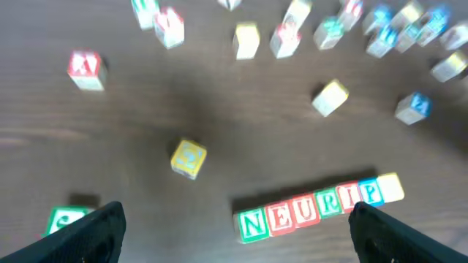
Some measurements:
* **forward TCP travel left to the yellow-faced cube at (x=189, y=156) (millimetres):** 147
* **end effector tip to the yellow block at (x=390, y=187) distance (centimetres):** 27.7
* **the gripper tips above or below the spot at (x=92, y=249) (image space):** above
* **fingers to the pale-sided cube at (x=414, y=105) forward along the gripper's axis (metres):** 0.260
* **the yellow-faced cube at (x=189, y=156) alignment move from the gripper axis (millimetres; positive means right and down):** (-50, 64)
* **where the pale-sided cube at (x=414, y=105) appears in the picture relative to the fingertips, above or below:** above
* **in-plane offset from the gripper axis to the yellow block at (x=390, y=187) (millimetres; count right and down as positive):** (192, 117)
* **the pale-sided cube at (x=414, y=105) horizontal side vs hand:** right
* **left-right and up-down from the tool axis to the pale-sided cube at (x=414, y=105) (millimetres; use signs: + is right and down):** (266, 46)
